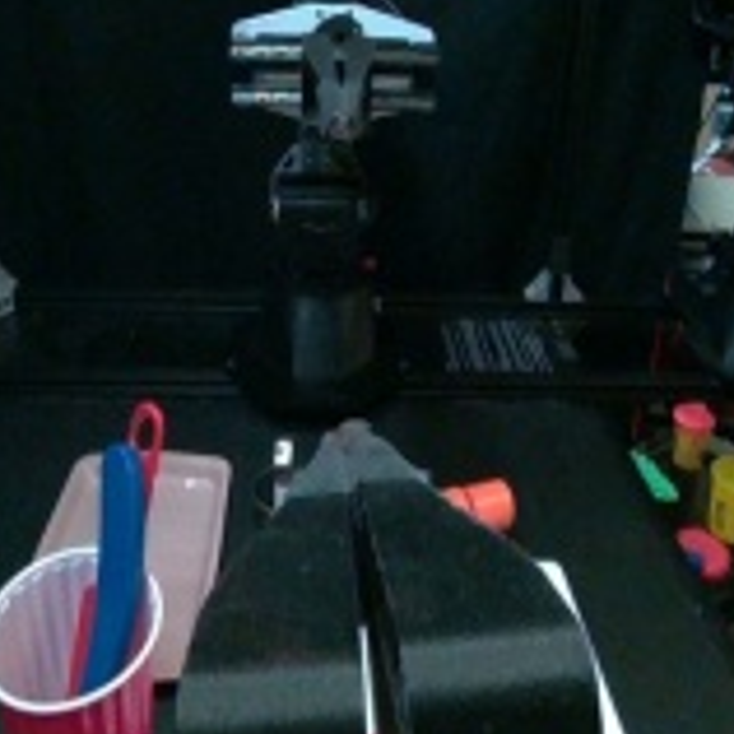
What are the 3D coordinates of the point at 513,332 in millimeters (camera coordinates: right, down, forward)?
(181, -33, 918)

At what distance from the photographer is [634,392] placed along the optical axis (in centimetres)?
82.9

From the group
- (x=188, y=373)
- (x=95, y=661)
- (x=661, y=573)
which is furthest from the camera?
(x=188, y=373)

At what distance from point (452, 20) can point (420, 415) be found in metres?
0.367

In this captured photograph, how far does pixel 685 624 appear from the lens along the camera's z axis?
1.922 ft

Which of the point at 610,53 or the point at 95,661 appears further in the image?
the point at 610,53

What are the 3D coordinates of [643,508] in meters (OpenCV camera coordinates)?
(0.255, 0.099, 0.687)

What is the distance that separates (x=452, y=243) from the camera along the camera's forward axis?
0.961 meters

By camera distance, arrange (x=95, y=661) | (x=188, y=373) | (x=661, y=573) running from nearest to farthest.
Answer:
(x=95, y=661), (x=661, y=573), (x=188, y=373)

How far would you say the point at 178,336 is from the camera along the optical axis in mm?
872

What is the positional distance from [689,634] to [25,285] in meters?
0.818

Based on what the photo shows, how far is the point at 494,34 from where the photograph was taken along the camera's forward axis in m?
0.883

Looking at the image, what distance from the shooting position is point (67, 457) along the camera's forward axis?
697 mm

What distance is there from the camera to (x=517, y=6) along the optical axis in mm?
873

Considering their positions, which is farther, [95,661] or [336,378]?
[336,378]

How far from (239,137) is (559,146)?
0.401 metres

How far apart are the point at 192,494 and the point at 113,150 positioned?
0.400 metres

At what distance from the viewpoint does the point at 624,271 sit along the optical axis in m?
0.978

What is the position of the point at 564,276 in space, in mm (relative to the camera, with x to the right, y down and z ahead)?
(260, -90, 975)

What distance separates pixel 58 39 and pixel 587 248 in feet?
2.284

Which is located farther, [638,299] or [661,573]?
[638,299]

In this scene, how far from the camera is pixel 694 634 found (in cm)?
57.8

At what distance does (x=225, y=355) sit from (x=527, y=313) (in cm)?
38.7
